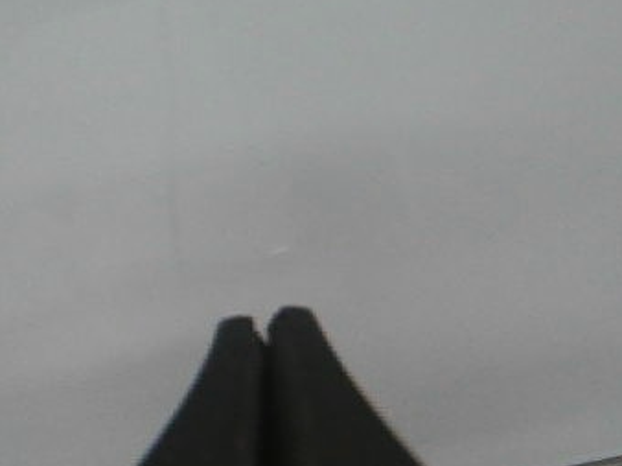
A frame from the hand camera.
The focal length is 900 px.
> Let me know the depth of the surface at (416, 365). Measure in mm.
Around 305 mm.
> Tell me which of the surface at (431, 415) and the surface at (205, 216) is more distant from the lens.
The surface at (431, 415).
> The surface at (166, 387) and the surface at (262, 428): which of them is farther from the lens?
The surface at (166, 387).
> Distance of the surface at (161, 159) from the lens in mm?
Around 250 mm.
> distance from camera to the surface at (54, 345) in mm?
Around 285 mm.
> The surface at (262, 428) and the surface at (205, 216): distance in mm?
Around 177 mm.
